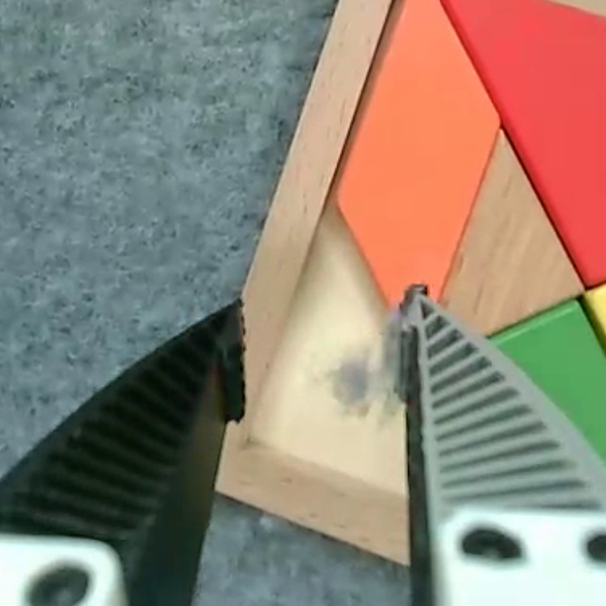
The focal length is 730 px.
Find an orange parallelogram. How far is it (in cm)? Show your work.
Position in the image: (415, 147)
Edge pixels: (358, 118), (485, 167)
Size in the image = sqrt((485 - 358)**2 + (167 - 118)**2) = 136 px
True size ~ 2.6 cm
Distance = focal length * true size / size in the image = 730 * 2.6 / 136 = 14.0 cm
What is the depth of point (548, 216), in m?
0.137
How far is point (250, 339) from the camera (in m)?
0.144
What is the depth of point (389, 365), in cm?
14.5
